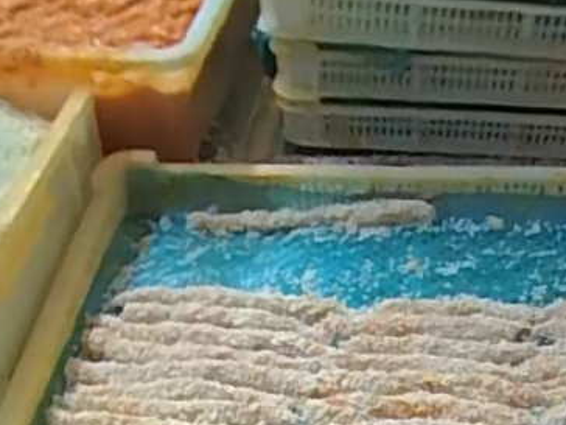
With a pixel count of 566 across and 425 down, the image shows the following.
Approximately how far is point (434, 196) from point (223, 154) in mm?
282

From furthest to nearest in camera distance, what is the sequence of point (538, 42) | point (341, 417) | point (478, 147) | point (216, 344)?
point (478, 147) > point (538, 42) > point (216, 344) > point (341, 417)

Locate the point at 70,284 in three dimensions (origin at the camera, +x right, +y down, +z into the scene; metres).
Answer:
(-0.191, 0.066, 0.809)

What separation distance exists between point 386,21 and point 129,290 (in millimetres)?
336

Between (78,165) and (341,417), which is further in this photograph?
(78,165)

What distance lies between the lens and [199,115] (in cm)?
101.0

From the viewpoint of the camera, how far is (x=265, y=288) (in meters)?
0.78

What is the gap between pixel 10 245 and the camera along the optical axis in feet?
2.38

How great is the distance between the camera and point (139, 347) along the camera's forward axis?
2.398 ft

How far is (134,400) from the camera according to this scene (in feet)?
2.23

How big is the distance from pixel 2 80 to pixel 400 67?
0.41 metres

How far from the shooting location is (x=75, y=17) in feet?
3.77

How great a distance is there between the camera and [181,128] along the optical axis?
1012mm

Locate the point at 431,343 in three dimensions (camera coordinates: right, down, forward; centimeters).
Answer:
(11.7, 10.3, 67.7)

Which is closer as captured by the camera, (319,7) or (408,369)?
(408,369)

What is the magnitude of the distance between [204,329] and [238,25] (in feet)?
1.54

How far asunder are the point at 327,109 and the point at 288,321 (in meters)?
0.29

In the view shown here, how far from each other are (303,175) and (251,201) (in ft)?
0.19

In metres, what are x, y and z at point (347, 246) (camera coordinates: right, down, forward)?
(0.060, 0.032, 0.814)

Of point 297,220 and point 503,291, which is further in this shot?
point 297,220

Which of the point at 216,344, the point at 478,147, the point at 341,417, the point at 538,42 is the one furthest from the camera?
the point at 478,147

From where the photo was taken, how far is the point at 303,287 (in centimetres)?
76.9

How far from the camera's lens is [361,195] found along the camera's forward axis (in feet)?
2.73
